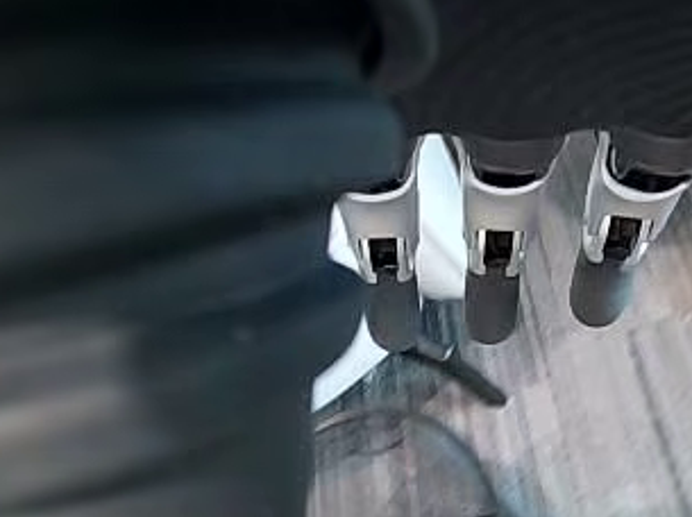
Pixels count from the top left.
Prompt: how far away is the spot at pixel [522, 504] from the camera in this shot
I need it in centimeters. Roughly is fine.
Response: 64 centimeters

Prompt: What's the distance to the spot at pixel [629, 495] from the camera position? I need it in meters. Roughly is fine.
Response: 0.58 meters

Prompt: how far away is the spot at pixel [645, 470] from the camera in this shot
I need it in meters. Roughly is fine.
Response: 0.59 meters

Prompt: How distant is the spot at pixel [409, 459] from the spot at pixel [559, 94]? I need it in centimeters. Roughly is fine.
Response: 72 centimeters

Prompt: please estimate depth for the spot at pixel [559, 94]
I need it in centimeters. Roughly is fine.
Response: 8 centimeters

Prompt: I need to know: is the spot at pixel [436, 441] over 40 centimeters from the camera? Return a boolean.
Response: true

